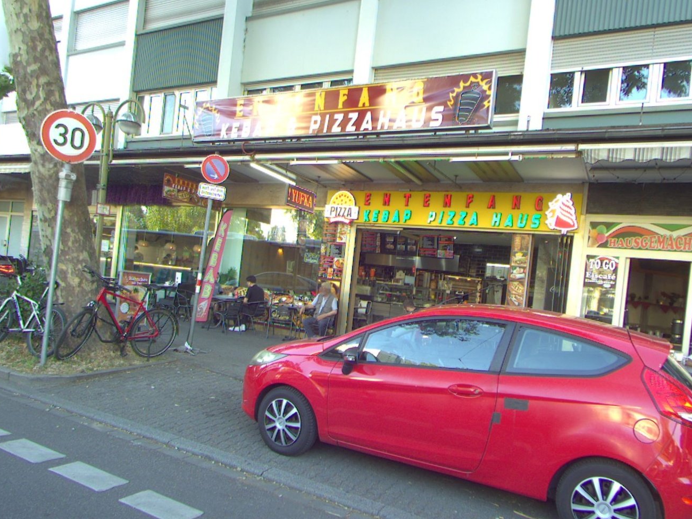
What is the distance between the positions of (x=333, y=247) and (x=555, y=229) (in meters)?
4.44

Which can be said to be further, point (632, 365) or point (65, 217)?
point (65, 217)

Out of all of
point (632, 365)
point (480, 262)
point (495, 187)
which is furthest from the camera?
point (480, 262)

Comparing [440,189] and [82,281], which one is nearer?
[82,281]

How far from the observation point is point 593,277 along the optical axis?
8745 mm

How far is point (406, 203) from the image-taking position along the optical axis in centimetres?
1038

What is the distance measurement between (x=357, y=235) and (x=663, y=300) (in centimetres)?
786

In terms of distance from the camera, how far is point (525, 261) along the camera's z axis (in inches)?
371

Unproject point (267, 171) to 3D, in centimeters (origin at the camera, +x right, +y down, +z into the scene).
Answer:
(-159, -170, 1068)

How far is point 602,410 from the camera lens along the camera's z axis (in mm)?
3428

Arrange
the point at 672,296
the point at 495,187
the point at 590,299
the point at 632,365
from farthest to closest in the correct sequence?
the point at 672,296 → the point at 495,187 → the point at 590,299 → the point at 632,365

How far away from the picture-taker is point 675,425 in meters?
3.29

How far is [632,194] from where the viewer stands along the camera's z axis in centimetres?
857

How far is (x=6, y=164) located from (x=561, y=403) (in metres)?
14.9

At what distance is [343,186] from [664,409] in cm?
842

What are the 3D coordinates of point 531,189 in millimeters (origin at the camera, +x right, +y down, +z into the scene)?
(3260, -1184, 9389)

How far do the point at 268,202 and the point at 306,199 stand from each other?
5.80 ft

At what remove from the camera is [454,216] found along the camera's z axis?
989 cm

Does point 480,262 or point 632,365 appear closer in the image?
point 632,365

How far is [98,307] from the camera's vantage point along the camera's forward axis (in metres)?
6.65

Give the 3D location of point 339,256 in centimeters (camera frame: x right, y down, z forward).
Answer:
(-15, -6, 1114)

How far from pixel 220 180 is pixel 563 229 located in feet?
18.7

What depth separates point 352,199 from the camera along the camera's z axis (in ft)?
35.9
